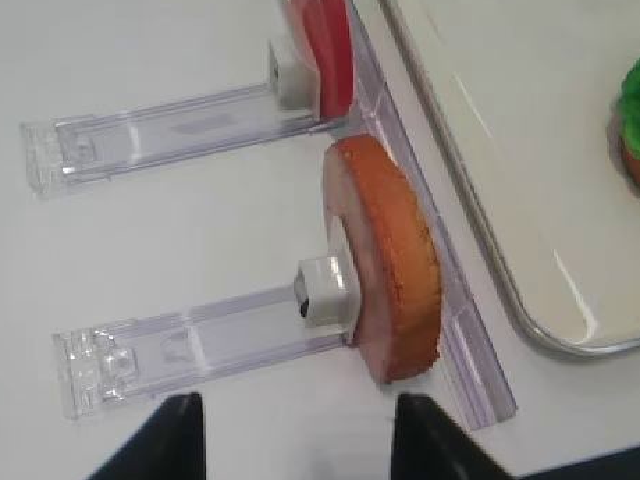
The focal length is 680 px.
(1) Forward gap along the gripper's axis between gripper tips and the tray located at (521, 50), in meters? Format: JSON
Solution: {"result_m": 0.28}
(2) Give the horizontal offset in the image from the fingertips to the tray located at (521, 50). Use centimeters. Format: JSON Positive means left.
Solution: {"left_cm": -12}
